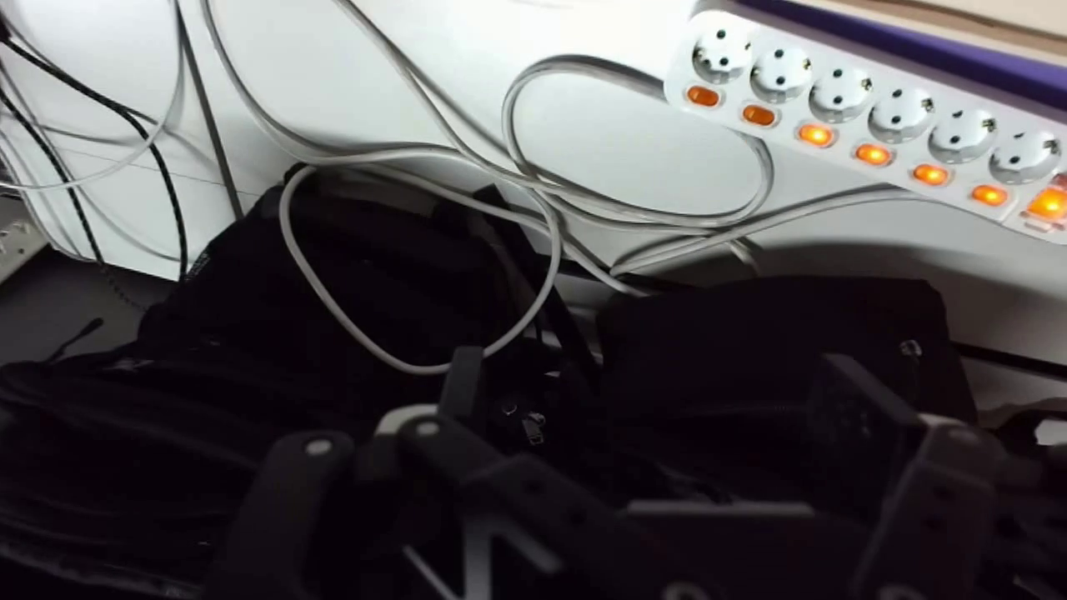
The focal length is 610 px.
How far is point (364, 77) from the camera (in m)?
0.549
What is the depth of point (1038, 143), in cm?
41.0
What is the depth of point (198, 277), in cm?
60.8
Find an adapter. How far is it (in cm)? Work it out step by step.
Location: (842, 125)
Edges: (860, 173), (898, 67)
Size in pixels = sqrt((898 - 860)^2 + (173 - 67)^2) = 113 px
True size: about 7.5 cm
Depth = focal length * true size / size in pixels = 610 * 7.5 / 113 = 40.5 cm
